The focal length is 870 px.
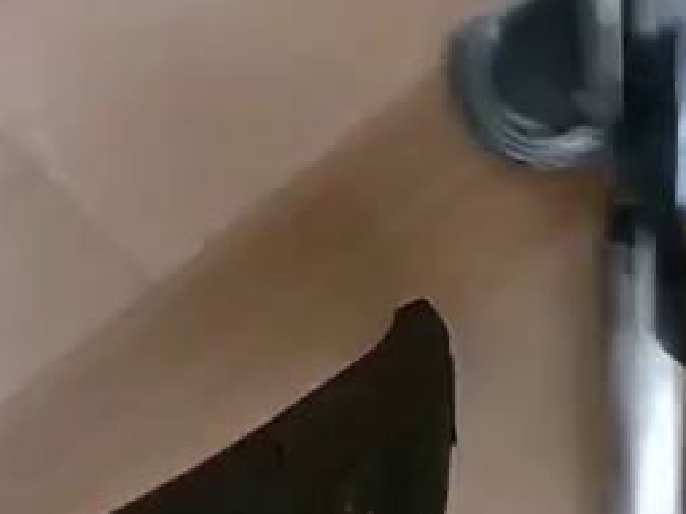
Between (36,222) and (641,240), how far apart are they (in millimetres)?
66

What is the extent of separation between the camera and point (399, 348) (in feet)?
0.319

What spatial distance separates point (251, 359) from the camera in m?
0.110

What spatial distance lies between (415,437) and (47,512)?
0.049 m

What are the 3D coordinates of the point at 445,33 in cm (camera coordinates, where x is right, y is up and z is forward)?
(1.1, 2.5, 9.5)

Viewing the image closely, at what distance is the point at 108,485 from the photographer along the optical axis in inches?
4.59

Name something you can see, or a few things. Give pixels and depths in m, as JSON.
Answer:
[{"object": "knife", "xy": [646, 308], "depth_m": 0.094}]

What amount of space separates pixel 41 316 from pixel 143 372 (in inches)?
0.50

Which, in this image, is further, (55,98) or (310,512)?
(55,98)

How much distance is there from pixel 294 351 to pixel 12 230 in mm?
33

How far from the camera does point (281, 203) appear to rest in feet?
0.339

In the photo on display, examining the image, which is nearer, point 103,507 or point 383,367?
point 383,367

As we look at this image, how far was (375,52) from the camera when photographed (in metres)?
0.097

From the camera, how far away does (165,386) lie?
0.366ft

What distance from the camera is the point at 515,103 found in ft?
0.315

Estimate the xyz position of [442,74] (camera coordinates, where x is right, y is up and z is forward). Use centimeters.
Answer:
(1.1, 2.0, 9.7)

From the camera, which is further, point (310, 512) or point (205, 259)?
point (205, 259)

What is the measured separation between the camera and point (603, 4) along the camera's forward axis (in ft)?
0.288
